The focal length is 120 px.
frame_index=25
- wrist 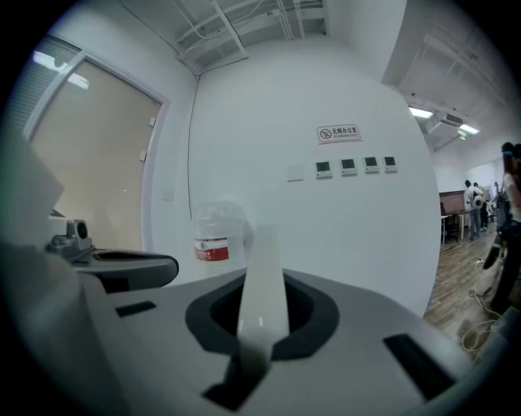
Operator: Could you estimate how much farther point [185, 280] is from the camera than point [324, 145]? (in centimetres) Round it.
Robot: 25 centimetres
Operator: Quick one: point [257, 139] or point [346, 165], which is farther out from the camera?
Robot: point [257, 139]
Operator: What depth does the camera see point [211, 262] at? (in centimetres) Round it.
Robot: 49 centimetres
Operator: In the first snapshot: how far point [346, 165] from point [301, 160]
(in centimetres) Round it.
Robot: 25 centimetres
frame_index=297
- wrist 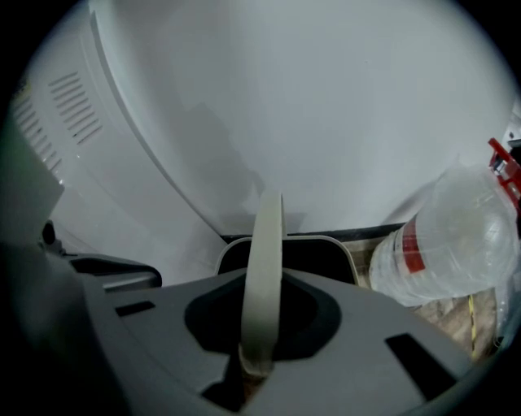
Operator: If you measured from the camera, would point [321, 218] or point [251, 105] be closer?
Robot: point [251, 105]
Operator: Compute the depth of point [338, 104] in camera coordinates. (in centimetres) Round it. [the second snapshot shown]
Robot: 12 centimetres
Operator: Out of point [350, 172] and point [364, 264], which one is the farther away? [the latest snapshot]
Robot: point [364, 264]
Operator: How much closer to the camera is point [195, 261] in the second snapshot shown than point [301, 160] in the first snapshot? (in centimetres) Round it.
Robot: 33 centimetres
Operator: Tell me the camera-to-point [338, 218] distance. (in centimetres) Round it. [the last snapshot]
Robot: 33 centimetres
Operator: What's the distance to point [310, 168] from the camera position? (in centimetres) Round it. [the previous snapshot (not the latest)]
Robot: 61 centimetres
